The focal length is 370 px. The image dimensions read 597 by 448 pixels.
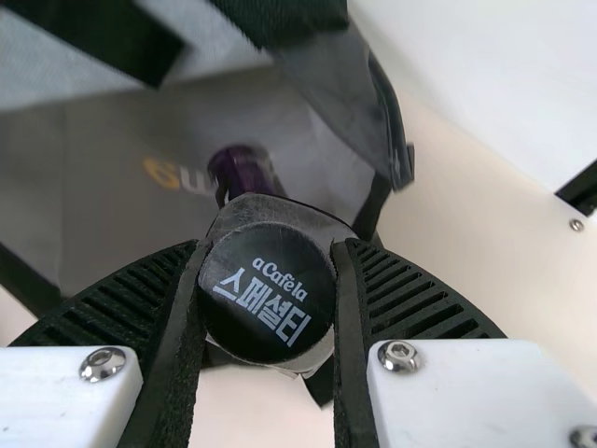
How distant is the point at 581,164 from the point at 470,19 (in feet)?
0.59

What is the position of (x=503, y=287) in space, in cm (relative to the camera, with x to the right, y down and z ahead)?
(20.0, 6.3, 35.6)

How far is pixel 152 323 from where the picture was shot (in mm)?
81

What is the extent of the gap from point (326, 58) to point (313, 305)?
0.344ft

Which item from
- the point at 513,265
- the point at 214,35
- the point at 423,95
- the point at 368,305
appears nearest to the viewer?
the point at 368,305

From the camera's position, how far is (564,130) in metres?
0.35

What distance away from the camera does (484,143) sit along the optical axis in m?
0.43

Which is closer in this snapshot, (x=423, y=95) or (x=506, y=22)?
(x=506, y=22)

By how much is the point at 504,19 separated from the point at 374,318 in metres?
0.37

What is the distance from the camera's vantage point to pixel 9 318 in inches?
12.86

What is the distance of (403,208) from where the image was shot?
39.2 cm

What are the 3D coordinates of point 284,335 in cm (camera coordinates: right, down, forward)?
(-0.4, 2.8, 9.3)

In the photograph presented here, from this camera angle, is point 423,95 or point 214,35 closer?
point 214,35

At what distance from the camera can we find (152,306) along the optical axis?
3.39 inches

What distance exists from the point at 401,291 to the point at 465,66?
382 mm

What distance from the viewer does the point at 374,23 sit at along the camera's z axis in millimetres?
437

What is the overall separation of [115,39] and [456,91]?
0.38m

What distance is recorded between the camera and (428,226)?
383mm

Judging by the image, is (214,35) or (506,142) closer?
(214,35)

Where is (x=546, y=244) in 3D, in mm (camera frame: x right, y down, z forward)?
(257, 21, 378)

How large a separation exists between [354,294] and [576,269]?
0.39m

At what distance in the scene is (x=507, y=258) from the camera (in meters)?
0.37

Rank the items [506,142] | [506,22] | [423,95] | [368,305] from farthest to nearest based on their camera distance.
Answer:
[423,95], [506,142], [506,22], [368,305]
